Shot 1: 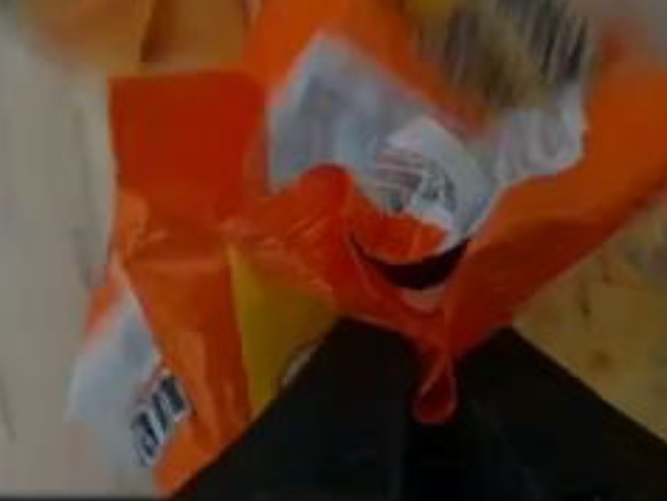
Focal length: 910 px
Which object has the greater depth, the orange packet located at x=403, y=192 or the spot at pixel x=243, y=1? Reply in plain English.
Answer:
The spot at pixel x=243, y=1 is further.
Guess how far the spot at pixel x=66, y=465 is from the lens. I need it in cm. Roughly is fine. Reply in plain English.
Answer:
I'd say 30 centimetres.
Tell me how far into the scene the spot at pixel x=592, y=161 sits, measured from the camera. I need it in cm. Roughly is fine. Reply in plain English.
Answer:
It's about 9 centimetres away.
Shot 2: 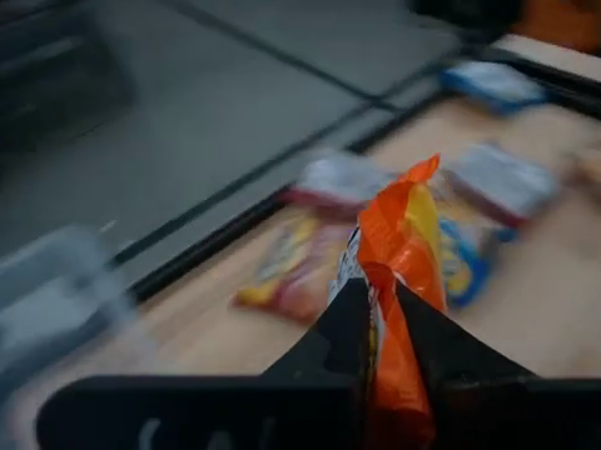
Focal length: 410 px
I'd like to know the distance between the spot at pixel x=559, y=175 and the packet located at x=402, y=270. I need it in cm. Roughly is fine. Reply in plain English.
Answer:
Best guess: 56 centimetres.
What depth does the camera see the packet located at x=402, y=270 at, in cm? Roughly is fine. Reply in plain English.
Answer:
The packet located at x=402, y=270 sits about 11 centimetres away.
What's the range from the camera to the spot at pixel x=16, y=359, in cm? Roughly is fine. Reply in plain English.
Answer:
45 centimetres from the camera.
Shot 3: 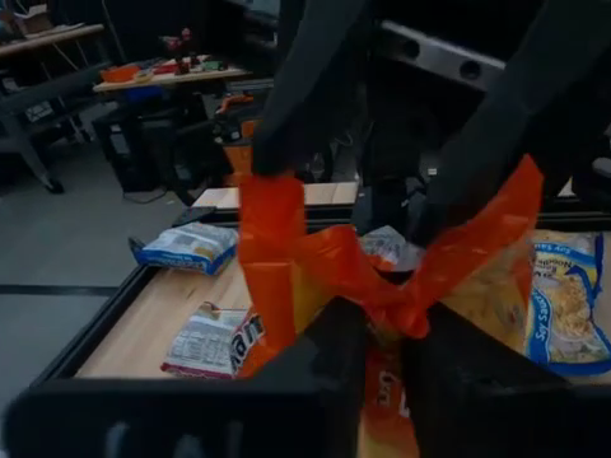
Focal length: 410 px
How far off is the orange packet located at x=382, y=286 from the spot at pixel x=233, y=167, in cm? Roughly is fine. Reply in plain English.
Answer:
approx 253 centimetres
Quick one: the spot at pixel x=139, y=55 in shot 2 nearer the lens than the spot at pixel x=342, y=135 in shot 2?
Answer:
No
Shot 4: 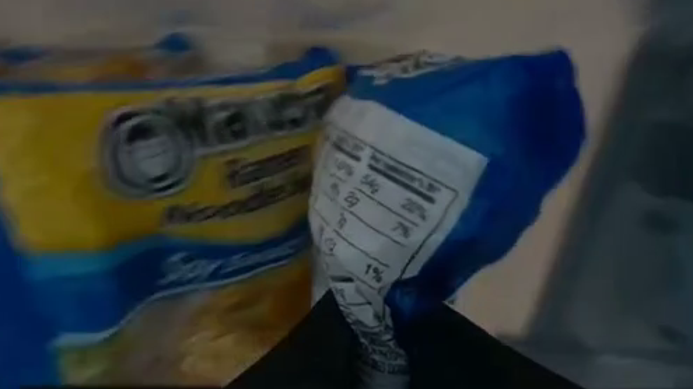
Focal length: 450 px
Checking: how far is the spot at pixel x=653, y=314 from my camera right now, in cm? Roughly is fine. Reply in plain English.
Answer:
Close to 25 centimetres.
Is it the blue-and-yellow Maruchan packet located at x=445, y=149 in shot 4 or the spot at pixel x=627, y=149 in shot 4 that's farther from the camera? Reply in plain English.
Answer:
The spot at pixel x=627, y=149 in shot 4 lies farther out.
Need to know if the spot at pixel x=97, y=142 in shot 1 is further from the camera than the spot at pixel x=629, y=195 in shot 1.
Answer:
Yes
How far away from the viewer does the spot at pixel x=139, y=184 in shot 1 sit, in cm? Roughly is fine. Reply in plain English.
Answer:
Approximately 11 centimetres.
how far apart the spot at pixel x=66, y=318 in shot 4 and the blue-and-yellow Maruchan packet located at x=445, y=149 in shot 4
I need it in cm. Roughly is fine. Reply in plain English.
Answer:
Straight line: 10 centimetres.
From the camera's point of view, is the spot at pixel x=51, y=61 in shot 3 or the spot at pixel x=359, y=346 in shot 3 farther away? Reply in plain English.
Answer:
Farther: the spot at pixel x=51, y=61 in shot 3
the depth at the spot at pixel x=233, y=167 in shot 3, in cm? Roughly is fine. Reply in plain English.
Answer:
Roughly 255 centimetres from the viewpoint.
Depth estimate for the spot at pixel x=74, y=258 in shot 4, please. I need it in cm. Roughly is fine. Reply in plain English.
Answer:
The camera is 10 centimetres from the spot at pixel x=74, y=258 in shot 4.
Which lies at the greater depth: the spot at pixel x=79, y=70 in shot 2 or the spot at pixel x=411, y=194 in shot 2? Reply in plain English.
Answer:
The spot at pixel x=79, y=70 in shot 2, it's more distant.
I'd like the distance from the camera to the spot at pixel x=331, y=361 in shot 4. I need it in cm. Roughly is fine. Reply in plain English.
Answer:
It's 6 centimetres away.
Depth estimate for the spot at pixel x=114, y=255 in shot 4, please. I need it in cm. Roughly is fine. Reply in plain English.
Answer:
10 centimetres, roughly.
